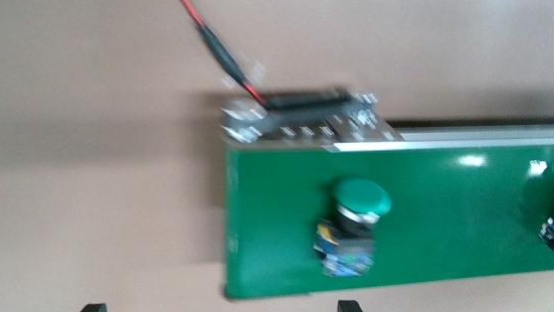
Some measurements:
gripper aim correction toward the green button at (359, 194) (cm; use signs: + is right and up) ... [9.3, 2.7]
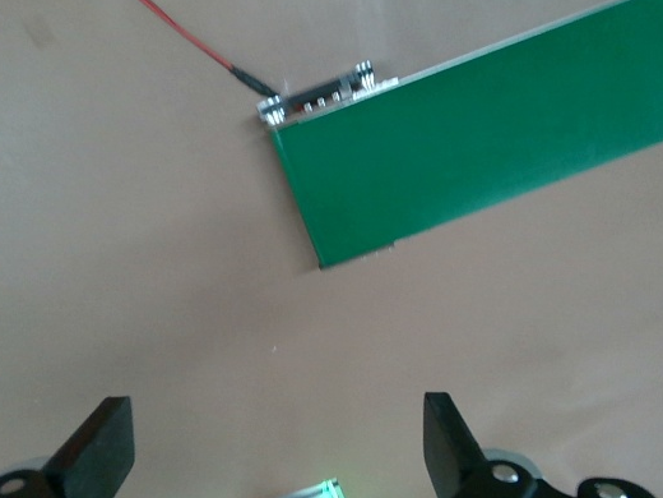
gripper aim correction toward the long dark green conveyor belt at (494, 124) (cm; count right and up as positive) ... [18.7, 12.6]
